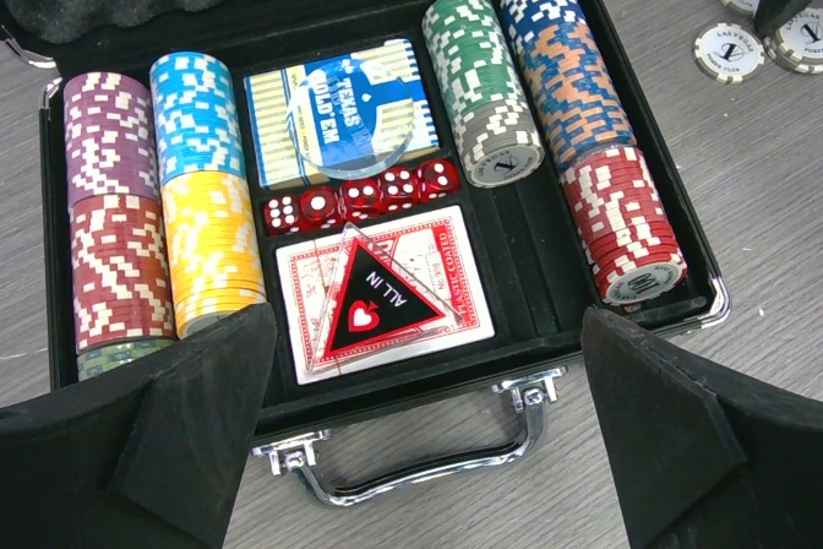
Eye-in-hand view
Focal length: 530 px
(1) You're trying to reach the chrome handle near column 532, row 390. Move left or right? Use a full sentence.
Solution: From the hand's current position, the chrome handle near column 532, row 390 is to the right.
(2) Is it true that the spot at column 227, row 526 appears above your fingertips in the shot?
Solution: No.
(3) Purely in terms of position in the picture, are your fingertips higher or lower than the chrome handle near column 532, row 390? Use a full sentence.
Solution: In the picture, the fingertips appear higher than the chrome handle near column 532, row 390.
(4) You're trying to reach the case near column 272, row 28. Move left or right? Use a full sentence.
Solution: From the hand's current position, the case near column 272, row 28 is to the left.
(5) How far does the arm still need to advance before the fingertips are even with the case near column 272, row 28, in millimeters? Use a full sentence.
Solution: To be level with the case near column 272, row 28, the gripper must still advance 183 mm.
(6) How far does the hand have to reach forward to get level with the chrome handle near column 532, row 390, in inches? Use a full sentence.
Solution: The approach-axis offset between the TCP and the chrome handle near column 532, row 390 is 0.7 in.
